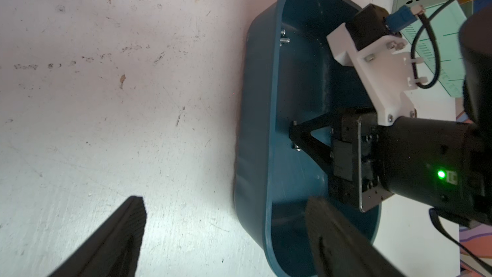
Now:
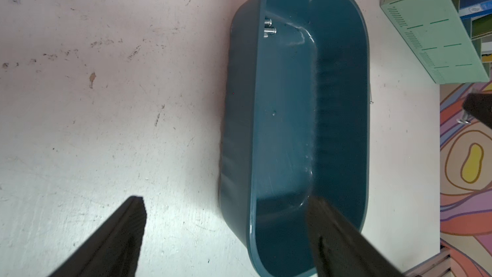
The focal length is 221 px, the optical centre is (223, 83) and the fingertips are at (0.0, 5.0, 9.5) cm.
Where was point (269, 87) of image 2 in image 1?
[282, 94]
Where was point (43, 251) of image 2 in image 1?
[74, 236]
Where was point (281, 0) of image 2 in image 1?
[295, 11]
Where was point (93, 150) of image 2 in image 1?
[121, 146]
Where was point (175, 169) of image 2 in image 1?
[193, 168]
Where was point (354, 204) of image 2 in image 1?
[366, 212]
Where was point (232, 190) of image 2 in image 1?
[247, 191]
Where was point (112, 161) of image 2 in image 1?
[136, 157]
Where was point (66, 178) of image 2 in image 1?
[97, 170]
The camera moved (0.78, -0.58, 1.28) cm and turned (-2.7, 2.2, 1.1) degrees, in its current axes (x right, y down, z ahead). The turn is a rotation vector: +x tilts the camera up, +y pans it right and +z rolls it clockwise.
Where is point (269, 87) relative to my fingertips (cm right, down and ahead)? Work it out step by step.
Match in image 1: (282, 94)
Lens distortion: small
With the camera's turn undone = (282, 94) rotated by (2.7, -2.2, -1.1) degrees = (273, 82)
Parallax in y = 82 − 87 = -5 px, too small to triangulate
Depth ≈ 25.0 cm
Right of the camera = (x − centre x) × depth / focal length = (269 − 223) × 25.0 / 221 = 5.2 cm
Down from the camera = (y − centre y) × depth / focal length = (87 − 83) × 25.0 / 221 = 0.5 cm
From the fingertips = (right, down, depth) − fingertips = (5.2, 0.5, 25.0) − (0.0, 5.0, 9.5) = (5.2, -4.5, 15.5) cm
Between the fingers? no
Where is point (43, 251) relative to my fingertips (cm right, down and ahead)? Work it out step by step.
Match in image 1: (74, 236)
Lens distortion: small
With the camera's turn undone = (74, 236) rotated by (2.7, -2.2, -1.1) degrees = (69, 228)
Parallax in x = 69 − 43 = 26 px
Pixels from centre = 69 − 223 = -154 px
Depth = (focal length × move right − pixels from centre × move ahead) / parallax = (221 × 0.78 − (-154) × 1.28) / 26 = (172.38 − (-197.12)) / 26 = 369.5 / 26 = 14.2 cm
Right of the camera ≈ -11.7 cm
Down from the camera ≈ 10.1 cm
From the fingertips = (right, down, depth) − fingertips = (-11.7, 10.1, 14.2) − (0.0, 5.0, 9.5) = (-11.7, 5.1, 4.7) cm
Between the fingers? no
